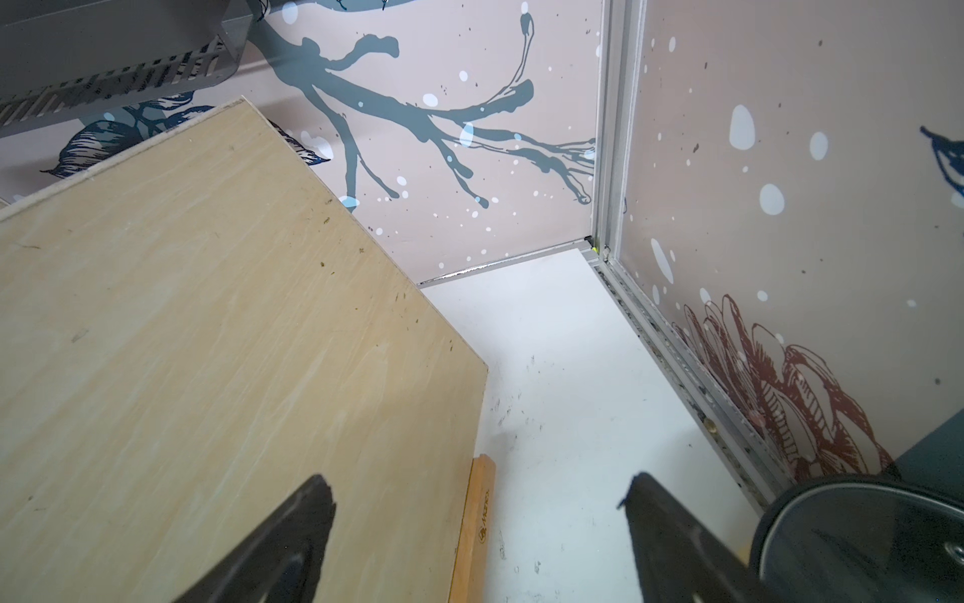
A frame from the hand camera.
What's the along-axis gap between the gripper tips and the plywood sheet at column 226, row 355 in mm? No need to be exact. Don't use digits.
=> Seventy-seven millimetres.
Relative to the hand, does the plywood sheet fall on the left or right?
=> Left.
